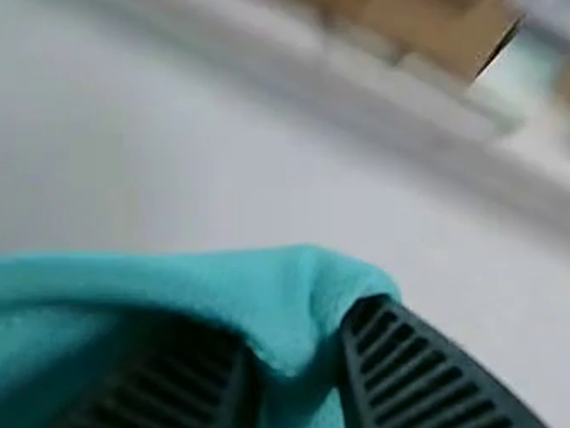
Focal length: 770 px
1. I'd like the distance from the camera to the point at (545, 378).
23.6 in.
2. How far into the scene is the point at (197, 126), counting from the camera?
22.5 in.
3. Is the point at (516, 110) at less than 10 in from the camera? Reply YES or NO.
NO.
4. camera to the point at (110, 41) distance pls
22.3 in.
5. What's the range from the camera to the point at (449, 252)?
23.6 in.
6. how far is the point at (197, 126) from the point at (105, 114) in real life
2.6 in.
7. Between the point at (110, 41) and the point at (449, 252), how far is it?
11.9 in.
8. Let me check the distance from the point at (545, 378) to the point at (516, 110).
8.3 in.
